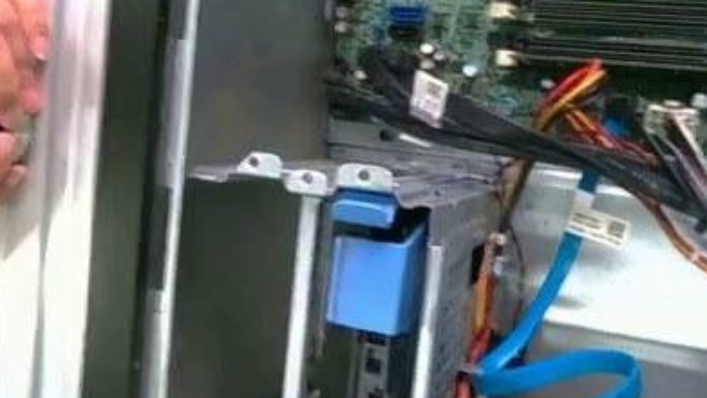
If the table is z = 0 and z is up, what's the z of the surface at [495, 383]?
~105 mm.
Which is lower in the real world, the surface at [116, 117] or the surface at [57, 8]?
The surface at [57, 8].
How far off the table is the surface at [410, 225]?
~145 mm.
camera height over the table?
~350 mm.
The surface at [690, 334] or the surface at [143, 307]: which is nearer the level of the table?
The surface at [690, 334].
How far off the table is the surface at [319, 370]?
~153 mm.
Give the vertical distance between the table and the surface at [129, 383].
~174 mm.
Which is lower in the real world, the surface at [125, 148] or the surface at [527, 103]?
The surface at [527, 103].
